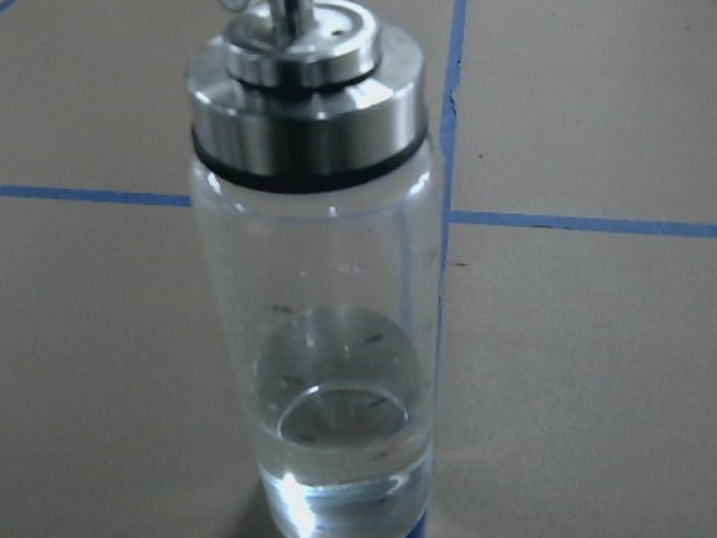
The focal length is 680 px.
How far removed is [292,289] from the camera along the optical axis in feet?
0.534

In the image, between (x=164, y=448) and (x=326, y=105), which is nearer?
(x=326, y=105)

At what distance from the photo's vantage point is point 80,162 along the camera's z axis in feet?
1.355

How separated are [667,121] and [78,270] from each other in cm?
35.7

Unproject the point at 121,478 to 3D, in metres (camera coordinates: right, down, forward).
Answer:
(-0.089, 0.079, 0.258)

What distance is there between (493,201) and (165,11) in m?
0.363

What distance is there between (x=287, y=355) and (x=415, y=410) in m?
0.049

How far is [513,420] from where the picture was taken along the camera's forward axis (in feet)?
0.887

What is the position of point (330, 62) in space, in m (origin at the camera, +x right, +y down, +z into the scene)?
(-0.006, -0.042, 0.138)

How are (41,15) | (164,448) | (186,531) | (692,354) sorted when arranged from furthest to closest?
(41,15) > (692,354) > (164,448) > (186,531)

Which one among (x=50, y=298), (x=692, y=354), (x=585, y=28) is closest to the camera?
(x=692, y=354)

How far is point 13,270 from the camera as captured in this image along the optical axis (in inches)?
13.54

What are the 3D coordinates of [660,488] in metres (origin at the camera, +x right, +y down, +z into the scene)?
(0.109, 0.079, 0.248)

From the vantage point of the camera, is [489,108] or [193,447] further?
[489,108]

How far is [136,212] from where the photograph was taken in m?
0.375

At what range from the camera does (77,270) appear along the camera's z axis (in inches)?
13.48

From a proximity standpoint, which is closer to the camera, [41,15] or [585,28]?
[585,28]

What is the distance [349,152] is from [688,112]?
1.199 feet

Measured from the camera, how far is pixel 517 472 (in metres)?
0.255

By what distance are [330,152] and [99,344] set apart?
0.207 m

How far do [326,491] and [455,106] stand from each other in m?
0.305

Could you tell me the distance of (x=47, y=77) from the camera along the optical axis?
495mm

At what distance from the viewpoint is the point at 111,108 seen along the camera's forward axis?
18.10 inches
